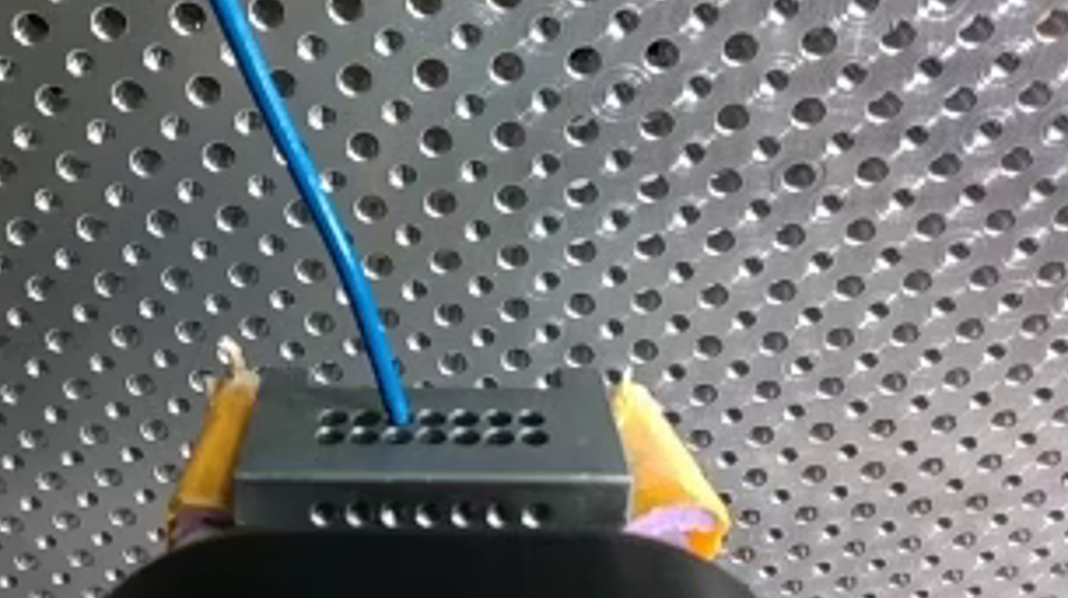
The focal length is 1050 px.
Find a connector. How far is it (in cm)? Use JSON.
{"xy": [425, 431], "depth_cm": 11.1}
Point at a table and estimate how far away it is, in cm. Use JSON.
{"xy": [810, 82], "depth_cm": 28.0}
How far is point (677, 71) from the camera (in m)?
0.278
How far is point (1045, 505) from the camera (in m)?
0.377
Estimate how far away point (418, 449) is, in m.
0.108
